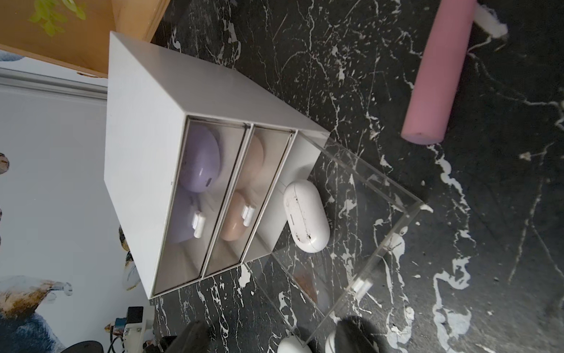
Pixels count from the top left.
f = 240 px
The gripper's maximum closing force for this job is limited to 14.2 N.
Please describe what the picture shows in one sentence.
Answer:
A white box with clear-fronted compartments holding purple and peach rounded items sits on a black, white-veined surface, with one clear door open beside a white capsule-shaped item and a pink cylindrical object nearby.
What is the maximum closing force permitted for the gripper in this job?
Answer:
The maximum permitted closing force is 14.2 N.
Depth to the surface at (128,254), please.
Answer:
68.8 centimeters
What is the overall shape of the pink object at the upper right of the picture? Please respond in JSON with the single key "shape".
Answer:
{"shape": "cylinder"}
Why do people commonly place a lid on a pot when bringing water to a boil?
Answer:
A lid retains heat and steam, so the water boils sooner and less energy is used.
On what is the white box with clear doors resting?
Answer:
On a black marble-patterned surface
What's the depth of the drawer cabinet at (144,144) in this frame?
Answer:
18.1 centimeters
